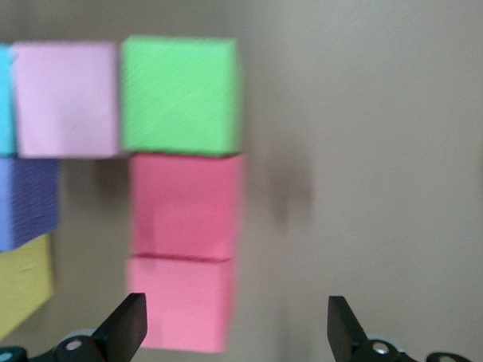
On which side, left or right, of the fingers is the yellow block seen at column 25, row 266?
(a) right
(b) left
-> (b) left
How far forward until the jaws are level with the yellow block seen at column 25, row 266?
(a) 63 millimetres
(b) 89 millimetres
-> (a) 63 millimetres
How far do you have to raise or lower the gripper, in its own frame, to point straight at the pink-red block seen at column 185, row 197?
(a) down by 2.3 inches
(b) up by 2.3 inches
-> (b) up by 2.3 inches
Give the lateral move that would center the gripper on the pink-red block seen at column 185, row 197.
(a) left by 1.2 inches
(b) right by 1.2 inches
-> (a) left by 1.2 inches
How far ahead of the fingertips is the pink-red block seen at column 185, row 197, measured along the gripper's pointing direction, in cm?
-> 2.0 centimetres
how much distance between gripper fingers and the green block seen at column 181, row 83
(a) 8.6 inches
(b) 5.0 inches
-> (b) 5.0 inches
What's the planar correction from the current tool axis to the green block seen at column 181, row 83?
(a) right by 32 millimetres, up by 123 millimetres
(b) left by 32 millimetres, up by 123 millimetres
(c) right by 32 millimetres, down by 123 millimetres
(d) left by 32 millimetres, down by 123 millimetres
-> (b) left by 32 millimetres, up by 123 millimetres
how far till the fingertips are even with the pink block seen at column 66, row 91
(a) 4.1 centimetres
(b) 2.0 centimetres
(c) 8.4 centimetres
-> (b) 2.0 centimetres
